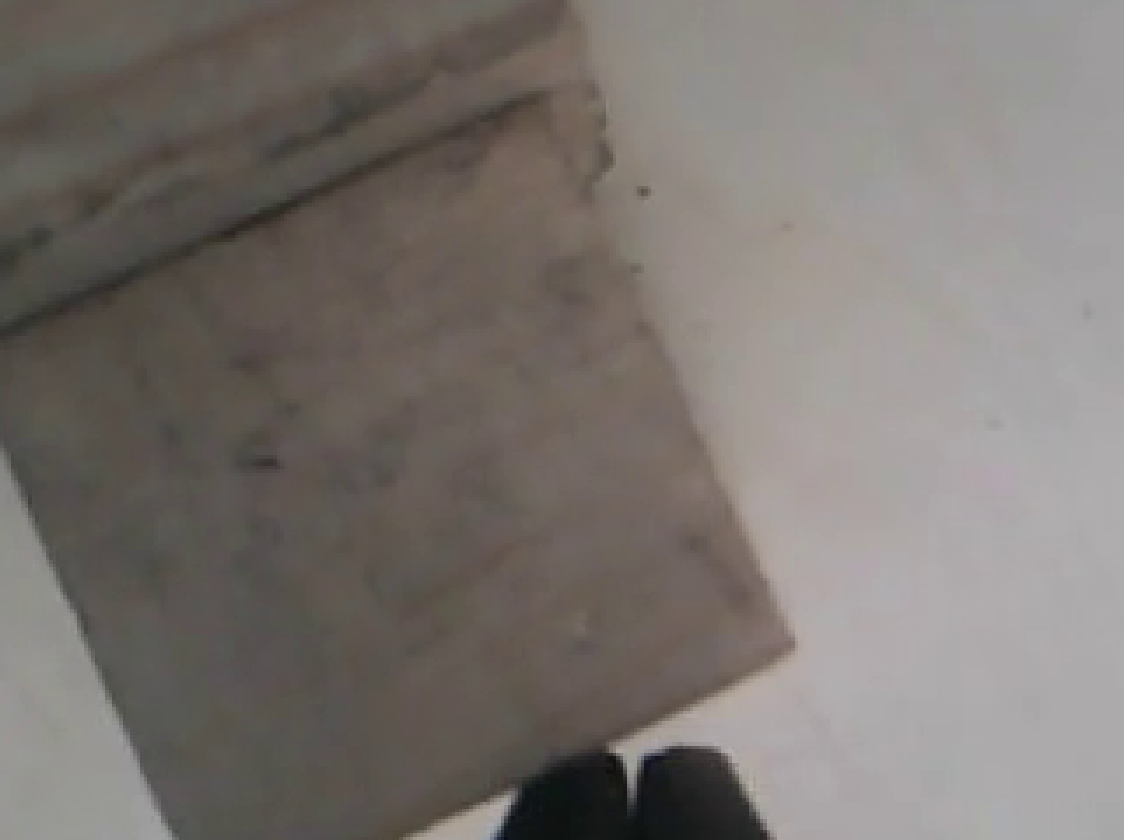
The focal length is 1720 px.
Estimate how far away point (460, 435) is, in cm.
10.0
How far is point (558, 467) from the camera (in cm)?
10.0
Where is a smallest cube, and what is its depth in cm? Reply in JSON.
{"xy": [386, 505], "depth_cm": 10.0}
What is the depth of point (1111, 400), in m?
0.139
